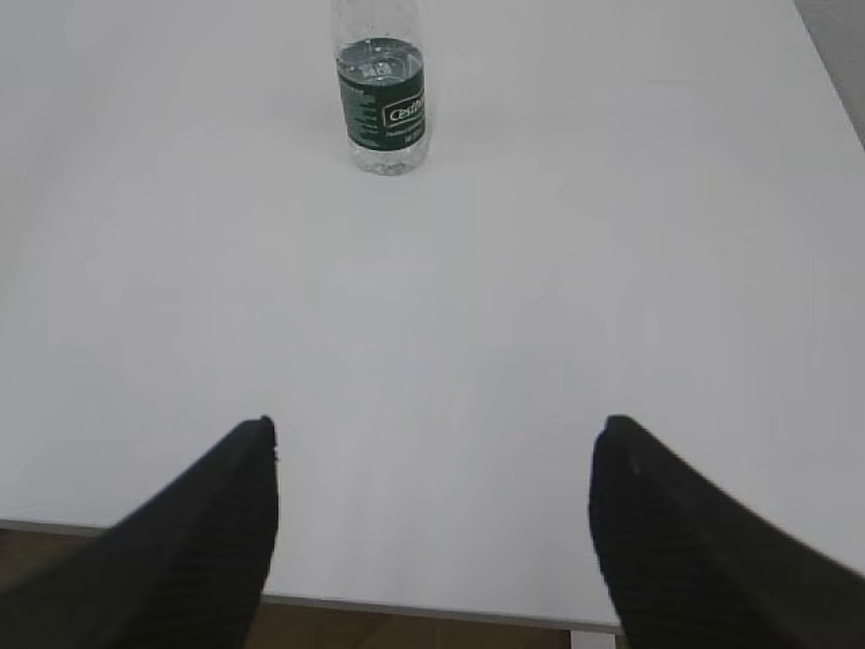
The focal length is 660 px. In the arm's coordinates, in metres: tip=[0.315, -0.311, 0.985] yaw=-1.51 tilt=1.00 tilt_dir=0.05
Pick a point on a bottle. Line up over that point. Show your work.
Bottle: at (381, 102)
Going straight down, the gripper lands at: (414, 620)
Offset right in the image ≈ -0.021 m
Offset up in the image ≈ 0.311 m
Image right, in the arm's axes = (cos(yaw), sin(yaw)) = (cos(-1.51), sin(-1.51)) = (0.061, -0.998)
Image up, in the arm's axes = (-sin(yaw), cos(yaw)) = (0.998, 0.061)
Move = offset right × image right + offset up × image up = -0.021 × (0.061, -0.998) + 0.311 × (0.998, 0.061) = (0.309, 0.040) m
Target = tip + move = (0.315, -0.311) + (0.309, 0.040) = (0.624, -0.271) m
Distance to move = √(0.309² + 0.040²) = 0.312 m
Lined up before moving (within 0.02 m)? 0.312 ≥ 0.02, so no
